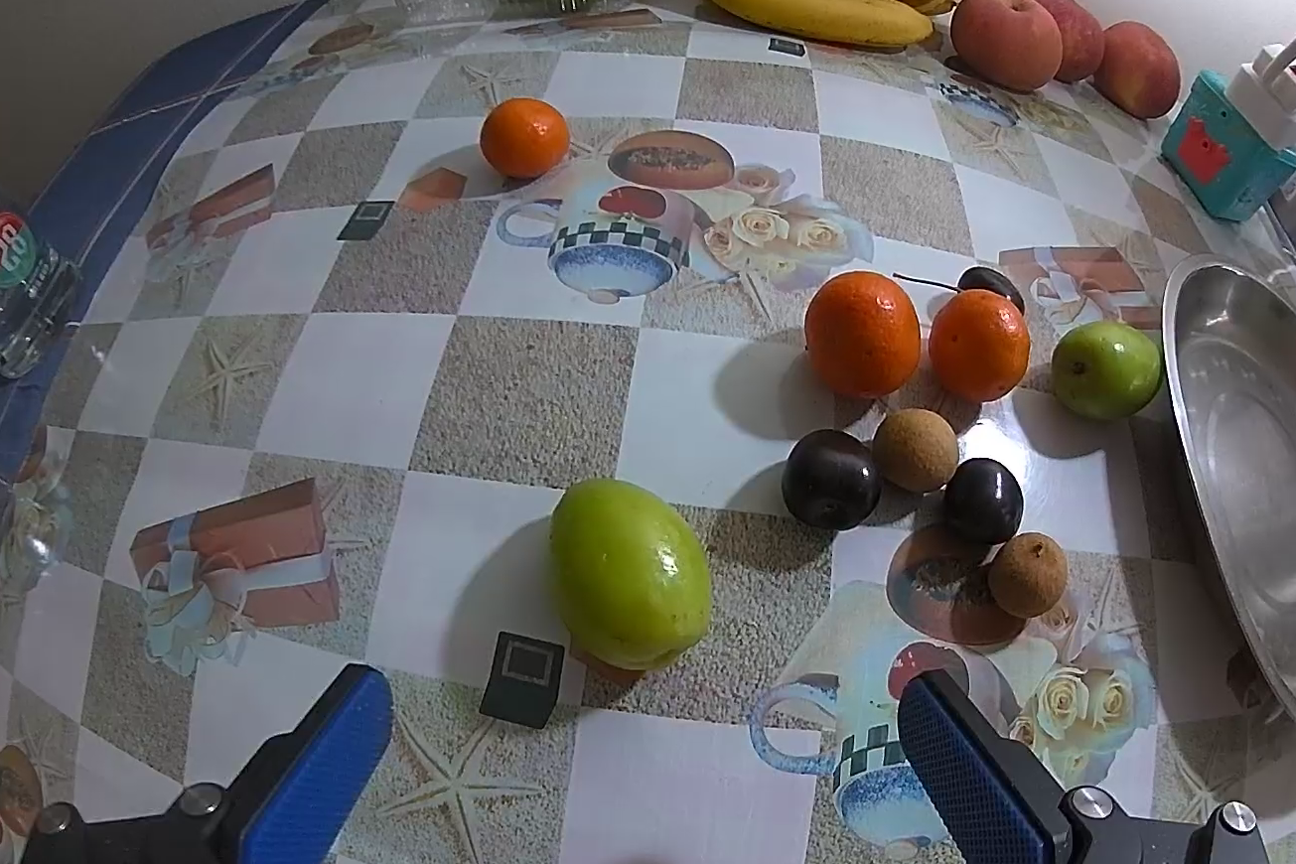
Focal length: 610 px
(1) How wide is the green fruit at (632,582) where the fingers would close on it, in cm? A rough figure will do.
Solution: Somewhere near 4 cm.
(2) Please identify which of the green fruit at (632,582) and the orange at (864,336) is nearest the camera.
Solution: the green fruit
